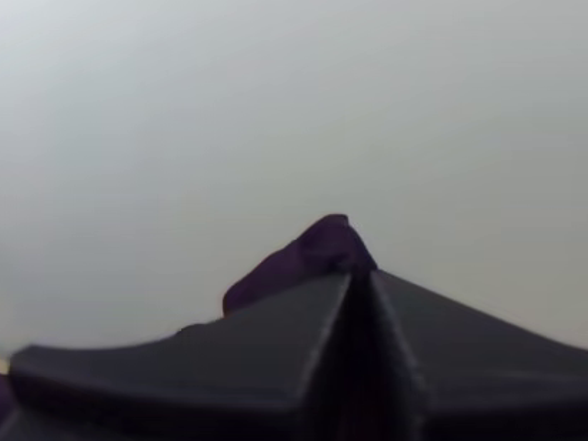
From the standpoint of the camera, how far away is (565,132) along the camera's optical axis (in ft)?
1.888

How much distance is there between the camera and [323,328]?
6.6cm

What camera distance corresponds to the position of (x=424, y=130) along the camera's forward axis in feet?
1.974

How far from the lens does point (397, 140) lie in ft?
2.004

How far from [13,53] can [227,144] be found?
1.247 feet

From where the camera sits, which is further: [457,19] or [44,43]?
[44,43]

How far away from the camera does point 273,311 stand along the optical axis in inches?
2.88

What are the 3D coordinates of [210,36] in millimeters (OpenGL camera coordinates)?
(-113, 233, -596)

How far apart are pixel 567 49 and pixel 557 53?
0.016 metres

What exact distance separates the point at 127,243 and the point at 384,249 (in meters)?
0.379

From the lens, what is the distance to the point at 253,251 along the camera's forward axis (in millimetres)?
690

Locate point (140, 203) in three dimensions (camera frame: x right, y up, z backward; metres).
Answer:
(-0.224, 0.020, -0.691)

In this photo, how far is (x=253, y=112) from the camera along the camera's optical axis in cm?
62.3

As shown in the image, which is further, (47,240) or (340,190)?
(47,240)

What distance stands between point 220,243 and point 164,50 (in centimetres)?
27.5

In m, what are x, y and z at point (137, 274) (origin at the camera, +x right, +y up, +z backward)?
(-0.242, -0.087, -0.731)

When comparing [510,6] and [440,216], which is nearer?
[510,6]

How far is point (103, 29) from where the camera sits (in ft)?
1.998

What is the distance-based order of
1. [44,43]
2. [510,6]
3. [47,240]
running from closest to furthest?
[510,6]
[44,43]
[47,240]

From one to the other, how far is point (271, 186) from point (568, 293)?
1.529 ft

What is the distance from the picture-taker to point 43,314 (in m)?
0.789

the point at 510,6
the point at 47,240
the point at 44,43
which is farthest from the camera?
the point at 47,240

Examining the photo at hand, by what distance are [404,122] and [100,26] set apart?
1.437ft
